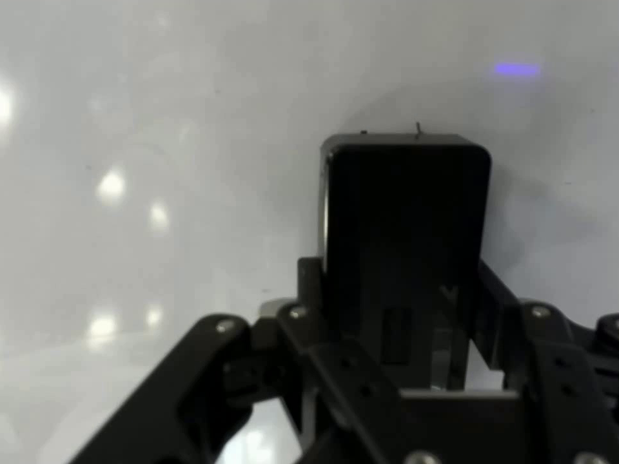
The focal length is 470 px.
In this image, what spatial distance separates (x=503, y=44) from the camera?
0.158m

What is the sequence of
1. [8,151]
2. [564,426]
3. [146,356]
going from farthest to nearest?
[146,356] → [8,151] → [564,426]

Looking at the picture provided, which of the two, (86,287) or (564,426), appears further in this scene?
(86,287)

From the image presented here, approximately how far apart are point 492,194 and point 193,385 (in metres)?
0.127

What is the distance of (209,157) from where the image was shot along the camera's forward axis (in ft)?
0.537

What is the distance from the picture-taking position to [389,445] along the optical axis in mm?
72

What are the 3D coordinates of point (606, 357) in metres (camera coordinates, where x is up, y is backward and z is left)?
(-0.031, -0.116, -0.072)

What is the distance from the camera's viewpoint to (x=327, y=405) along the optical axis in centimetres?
9.0

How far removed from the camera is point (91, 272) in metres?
0.173

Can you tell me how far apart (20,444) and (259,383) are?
136 mm

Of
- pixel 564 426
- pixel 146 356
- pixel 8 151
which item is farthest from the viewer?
pixel 146 356

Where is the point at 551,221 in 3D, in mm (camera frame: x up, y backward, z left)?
(4, -177, -90)

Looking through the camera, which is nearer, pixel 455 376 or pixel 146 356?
pixel 455 376

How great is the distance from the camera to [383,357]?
6.16 inches

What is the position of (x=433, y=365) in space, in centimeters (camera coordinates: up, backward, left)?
(-4.4, -15.8, -4.1)

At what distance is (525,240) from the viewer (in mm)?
179

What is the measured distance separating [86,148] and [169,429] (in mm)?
112

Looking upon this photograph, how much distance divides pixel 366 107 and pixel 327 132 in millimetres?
15

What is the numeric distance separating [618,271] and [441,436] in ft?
0.459

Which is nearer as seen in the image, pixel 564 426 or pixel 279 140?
pixel 564 426

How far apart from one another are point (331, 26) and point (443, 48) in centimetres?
3.8

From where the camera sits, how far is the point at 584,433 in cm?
7.6

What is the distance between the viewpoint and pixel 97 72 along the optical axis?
153mm
